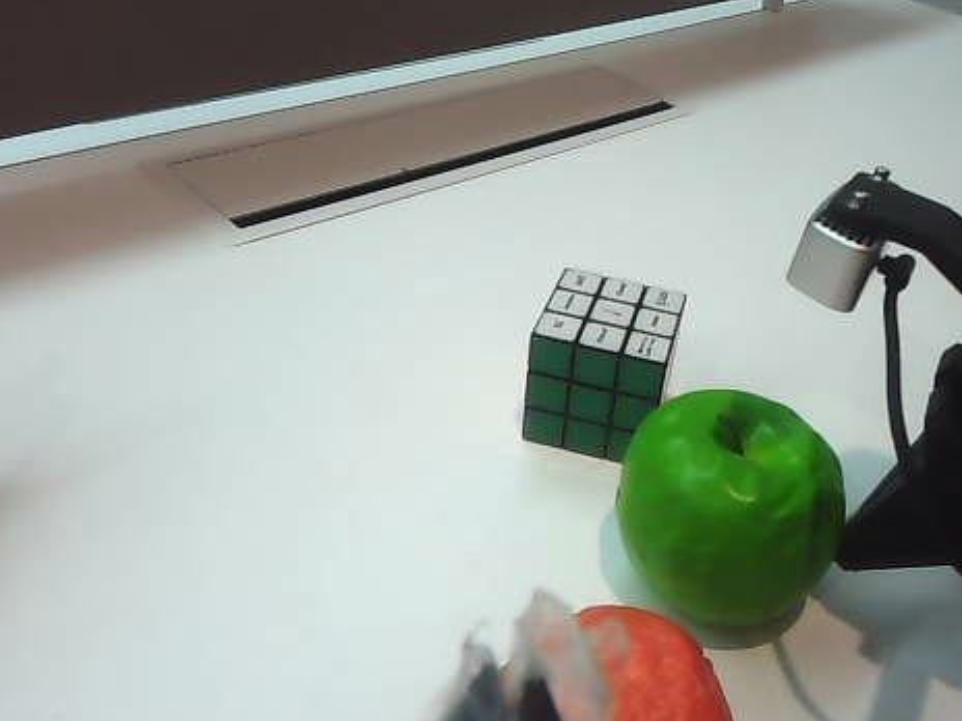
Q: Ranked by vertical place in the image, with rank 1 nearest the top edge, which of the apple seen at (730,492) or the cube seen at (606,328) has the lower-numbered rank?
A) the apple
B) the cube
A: B) the cube
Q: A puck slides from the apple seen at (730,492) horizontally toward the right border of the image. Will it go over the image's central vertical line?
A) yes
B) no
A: B) no
